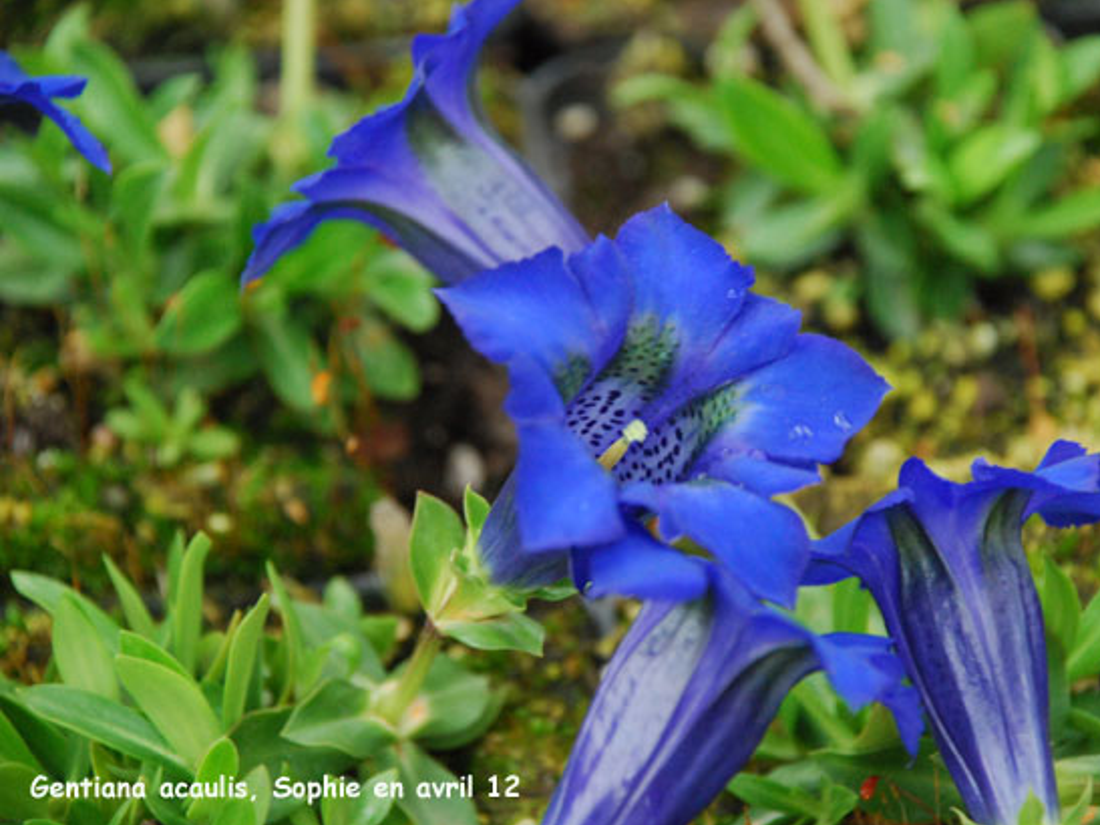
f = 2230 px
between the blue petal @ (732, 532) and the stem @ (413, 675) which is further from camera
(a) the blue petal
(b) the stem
(b)
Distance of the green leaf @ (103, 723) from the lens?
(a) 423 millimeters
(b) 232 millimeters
(b)
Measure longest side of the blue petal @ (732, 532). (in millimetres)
17 millimeters
